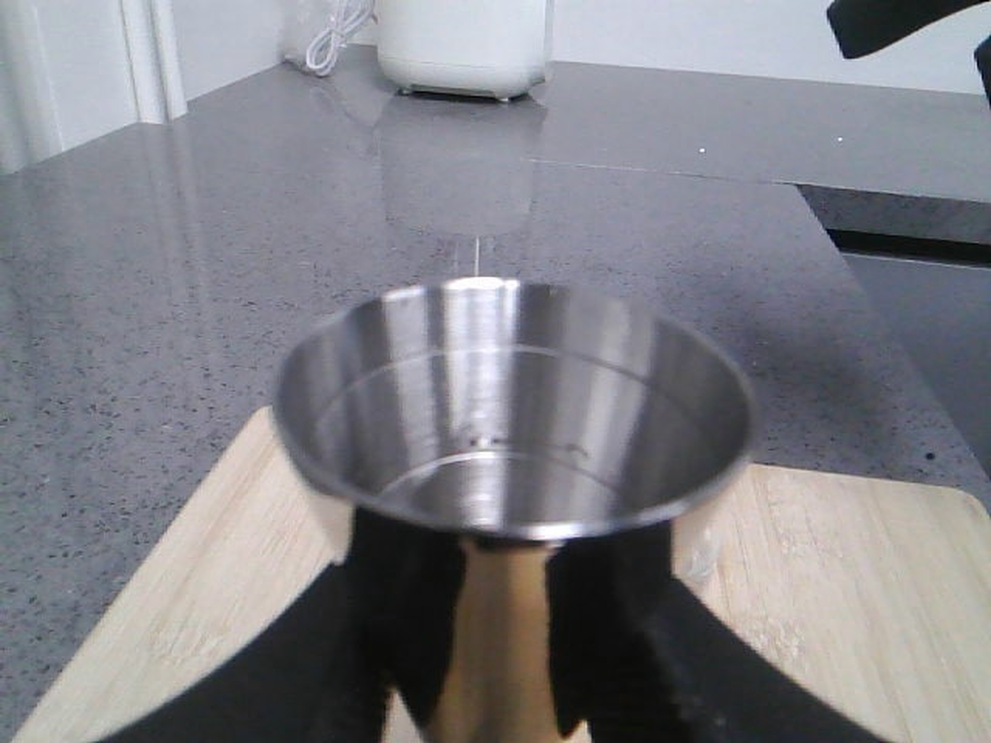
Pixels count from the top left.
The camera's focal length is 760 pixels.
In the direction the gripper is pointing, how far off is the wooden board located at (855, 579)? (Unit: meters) 0.105
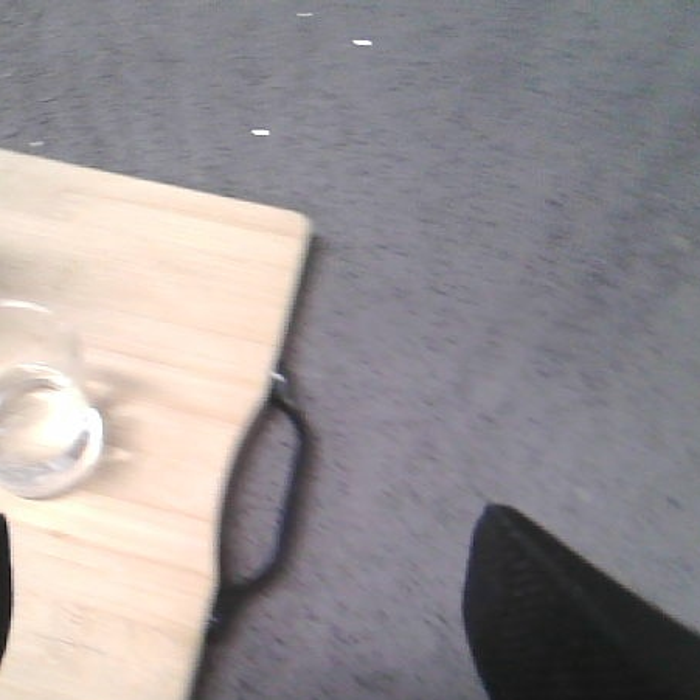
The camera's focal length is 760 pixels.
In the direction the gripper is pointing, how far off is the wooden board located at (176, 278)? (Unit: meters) 0.226
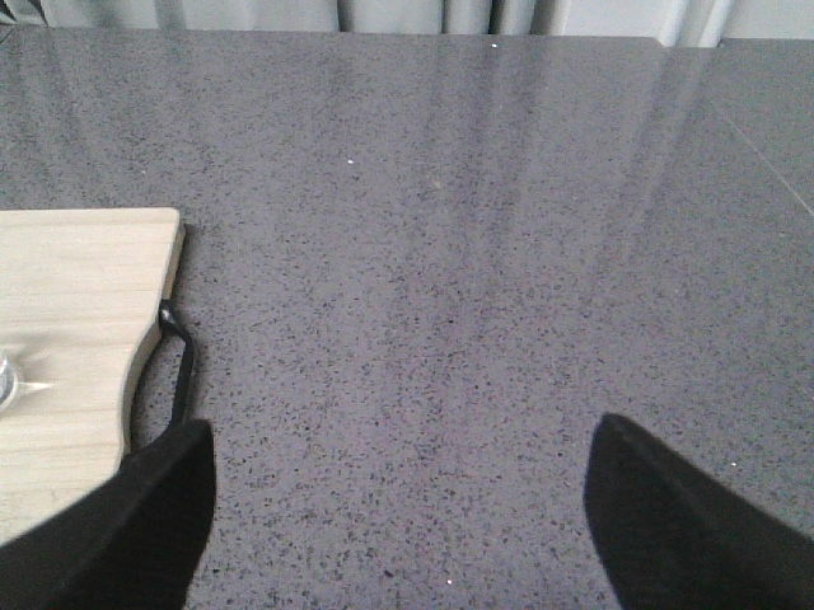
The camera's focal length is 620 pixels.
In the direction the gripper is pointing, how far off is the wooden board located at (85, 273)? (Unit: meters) 0.242
